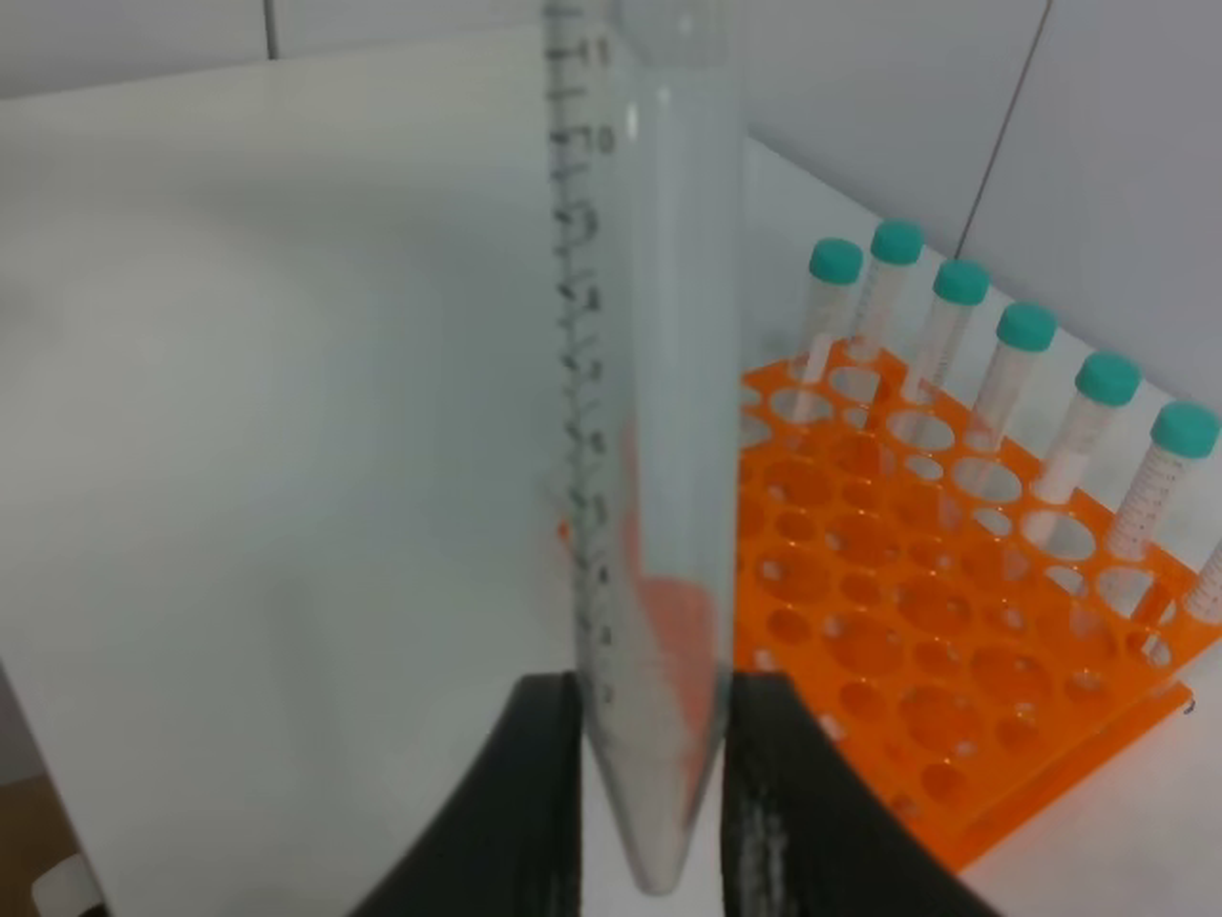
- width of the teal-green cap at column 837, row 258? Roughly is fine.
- 2 cm
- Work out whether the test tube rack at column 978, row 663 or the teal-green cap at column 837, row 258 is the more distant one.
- the teal-green cap
